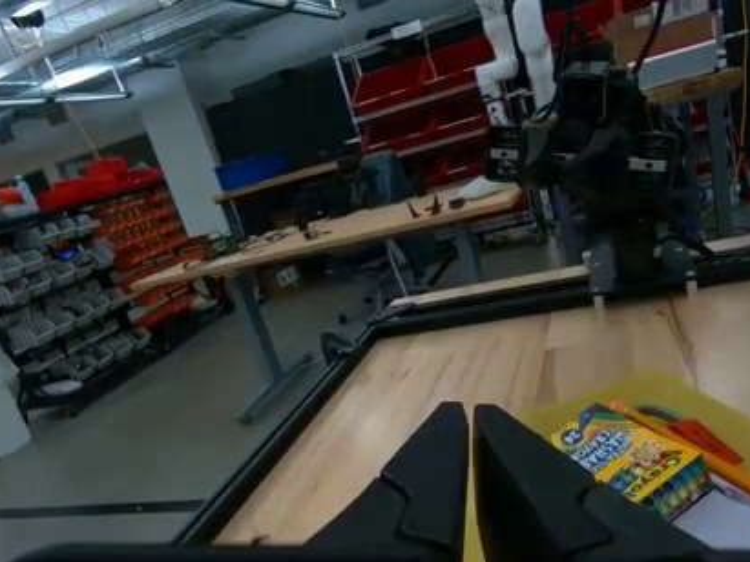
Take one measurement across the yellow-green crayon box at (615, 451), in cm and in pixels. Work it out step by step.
Physical span ≈ 9.8 cm
Edges: (564, 426), (701, 494)
Span in pixels = √((701 - 564)² + (494 - 426)²) = 153 px
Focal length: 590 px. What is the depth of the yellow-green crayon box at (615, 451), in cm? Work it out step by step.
Depth = focal length × physical span / span in pixels = 590 × 9.8 / 153 = 37.8 cm
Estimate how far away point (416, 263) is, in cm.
360.5
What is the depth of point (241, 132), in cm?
546.5
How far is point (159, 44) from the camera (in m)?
5.623
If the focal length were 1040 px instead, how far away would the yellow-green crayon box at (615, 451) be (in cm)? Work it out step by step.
Depth = focal length × physical span / span in pixels = 1040 × 9.8 / 153 = 66.6 cm
